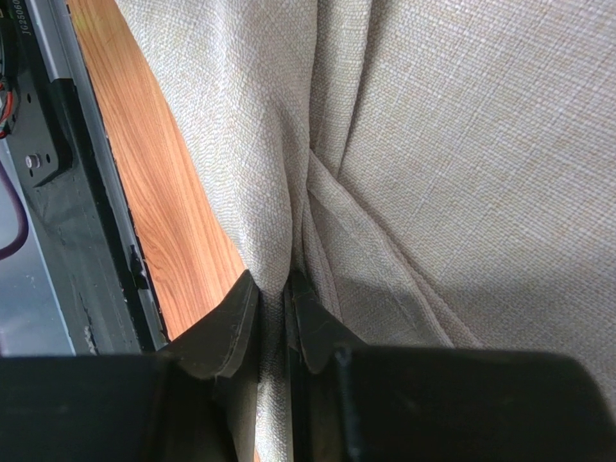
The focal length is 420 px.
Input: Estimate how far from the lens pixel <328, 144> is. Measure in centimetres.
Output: approx. 13.0 centimetres
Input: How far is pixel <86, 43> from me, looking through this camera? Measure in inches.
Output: approx. 8.3 inches
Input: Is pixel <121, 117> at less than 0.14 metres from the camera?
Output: no
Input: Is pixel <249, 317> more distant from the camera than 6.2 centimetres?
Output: yes
